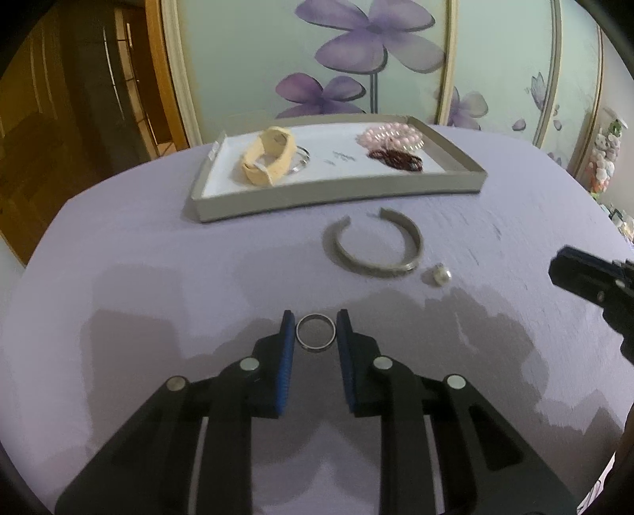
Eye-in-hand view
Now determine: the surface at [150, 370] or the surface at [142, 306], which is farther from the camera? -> The surface at [142, 306] is the more distant one.
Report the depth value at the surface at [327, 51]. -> Around 483 millimeters.
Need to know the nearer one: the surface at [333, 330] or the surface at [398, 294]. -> The nearer one is the surface at [333, 330].
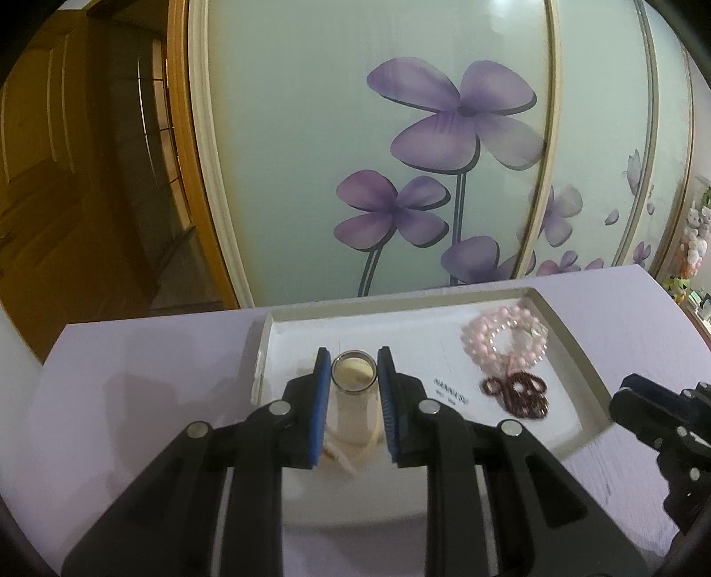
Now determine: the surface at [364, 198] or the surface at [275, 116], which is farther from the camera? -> The surface at [364, 198] is the more distant one.
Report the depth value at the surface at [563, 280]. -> Around 326 millimeters.
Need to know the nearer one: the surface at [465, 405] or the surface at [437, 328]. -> The nearer one is the surface at [465, 405].
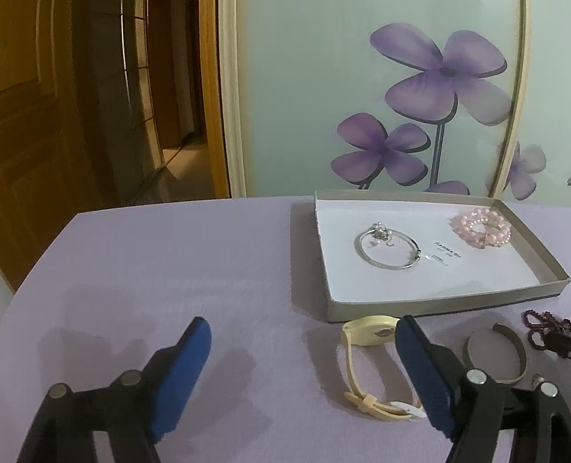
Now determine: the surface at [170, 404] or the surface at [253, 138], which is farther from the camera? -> The surface at [253, 138] is the more distant one.
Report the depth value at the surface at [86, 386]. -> Around 161 millimeters.
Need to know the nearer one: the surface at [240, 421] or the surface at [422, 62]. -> The nearer one is the surface at [240, 421].
